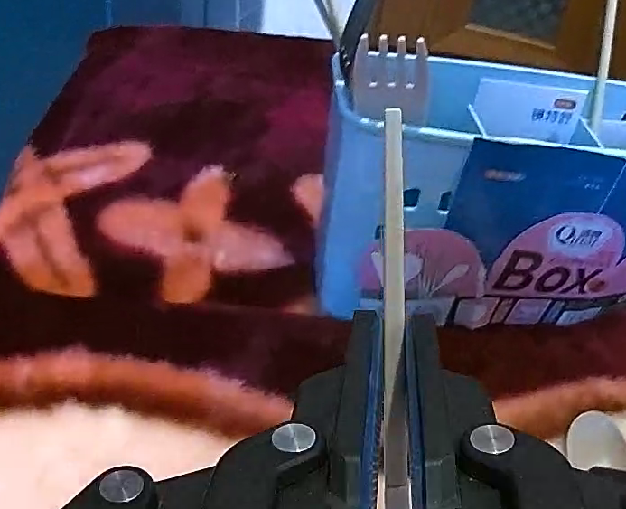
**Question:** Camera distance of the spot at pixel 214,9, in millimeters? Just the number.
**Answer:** 1210

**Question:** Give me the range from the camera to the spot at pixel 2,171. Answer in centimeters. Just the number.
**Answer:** 69.8

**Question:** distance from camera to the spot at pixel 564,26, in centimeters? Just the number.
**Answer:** 131.2

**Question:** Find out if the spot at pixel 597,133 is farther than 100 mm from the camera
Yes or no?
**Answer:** yes

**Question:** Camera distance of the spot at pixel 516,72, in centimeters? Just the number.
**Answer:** 23.3

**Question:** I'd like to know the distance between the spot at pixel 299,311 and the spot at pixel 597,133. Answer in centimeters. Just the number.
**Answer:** 17.3

